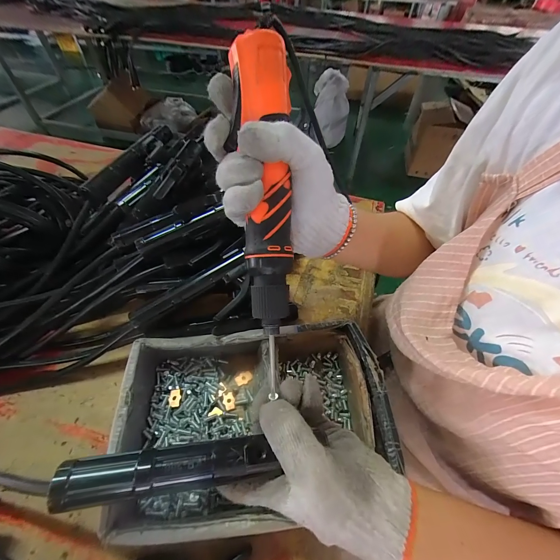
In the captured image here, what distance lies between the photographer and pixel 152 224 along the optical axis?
0.360 meters

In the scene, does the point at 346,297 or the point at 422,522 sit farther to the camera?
the point at 346,297

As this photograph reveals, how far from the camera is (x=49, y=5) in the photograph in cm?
177.9

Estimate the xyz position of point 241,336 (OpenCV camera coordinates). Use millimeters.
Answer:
(-44, 65, 313)

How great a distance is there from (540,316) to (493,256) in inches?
1.91

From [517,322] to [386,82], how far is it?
6.202 ft

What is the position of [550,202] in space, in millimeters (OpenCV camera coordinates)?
(173, -49, 174)

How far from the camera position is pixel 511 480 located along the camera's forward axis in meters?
0.200

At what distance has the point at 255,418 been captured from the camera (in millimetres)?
234

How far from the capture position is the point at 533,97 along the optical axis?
0.610ft

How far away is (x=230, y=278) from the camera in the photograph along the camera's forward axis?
33.2 cm

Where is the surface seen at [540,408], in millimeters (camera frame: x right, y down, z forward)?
(152, 75, 159)

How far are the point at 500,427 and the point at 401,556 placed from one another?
107mm

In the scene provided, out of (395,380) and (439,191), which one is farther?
(395,380)

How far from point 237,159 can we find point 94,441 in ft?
1.063

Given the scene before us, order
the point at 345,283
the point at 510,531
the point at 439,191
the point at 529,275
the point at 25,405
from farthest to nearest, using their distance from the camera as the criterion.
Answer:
the point at 345,283
the point at 25,405
the point at 439,191
the point at 510,531
the point at 529,275

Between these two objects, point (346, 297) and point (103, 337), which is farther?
point (346, 297)

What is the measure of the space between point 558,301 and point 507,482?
144 mm

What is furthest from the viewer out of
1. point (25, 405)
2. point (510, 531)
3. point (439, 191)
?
point (25, 405)

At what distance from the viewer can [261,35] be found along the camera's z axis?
0.199 m

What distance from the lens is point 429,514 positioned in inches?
7.81

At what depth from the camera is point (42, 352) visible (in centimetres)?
33.9
